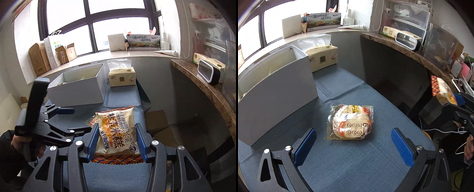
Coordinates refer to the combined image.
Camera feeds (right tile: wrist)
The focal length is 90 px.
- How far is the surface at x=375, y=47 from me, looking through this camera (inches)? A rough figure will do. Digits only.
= 25
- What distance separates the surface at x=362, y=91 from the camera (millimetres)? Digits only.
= 261
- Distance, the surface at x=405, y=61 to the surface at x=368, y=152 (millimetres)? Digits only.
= 1130
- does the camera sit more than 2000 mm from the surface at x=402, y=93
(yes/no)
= no
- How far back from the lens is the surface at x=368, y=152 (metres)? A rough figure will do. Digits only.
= 0.16
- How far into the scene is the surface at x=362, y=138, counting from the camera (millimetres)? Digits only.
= 163
